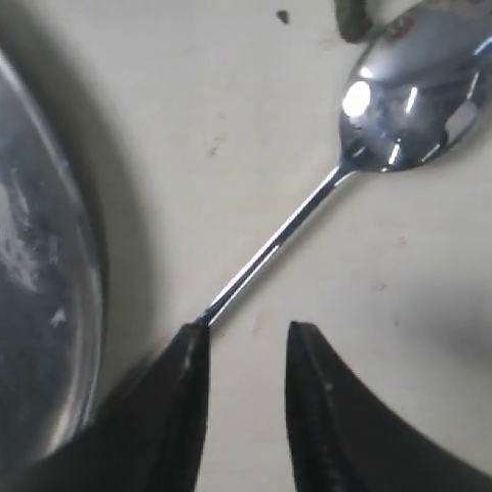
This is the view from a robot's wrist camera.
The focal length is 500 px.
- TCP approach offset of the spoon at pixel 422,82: 4.1 cm
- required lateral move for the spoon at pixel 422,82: right
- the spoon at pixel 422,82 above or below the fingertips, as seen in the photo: above
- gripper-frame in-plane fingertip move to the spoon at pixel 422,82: right by 4.8 cm, up by 6.0 cm
